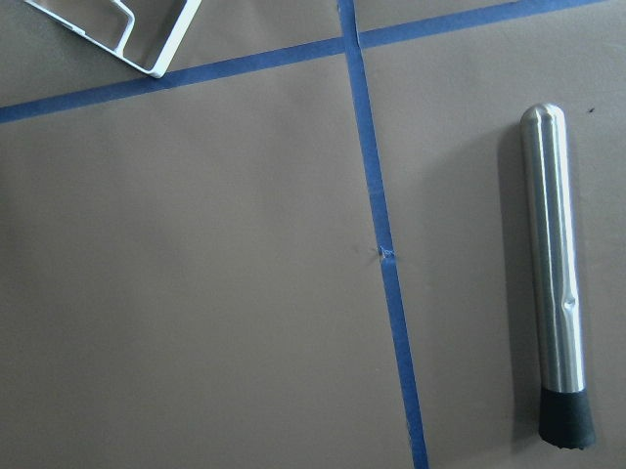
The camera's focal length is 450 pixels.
- camera-to-spot at pixel (227, 51) distance: 284 mm
- distance the spot at pixel (227, 51) to the spot at pixel (74, 210): 145 mm
- measured depth of the spot at pixel (415, 454): 308 mm
- distance from the spot at pixel (184, 148) to the spot at pixel (209, 314): 110 mm
- the spot at pixel (434, 165) depth from viewpoint: 285 mm
- measured distance the spot at pixel (409, 80) to the spot at pixel (415, 454): 246 mm
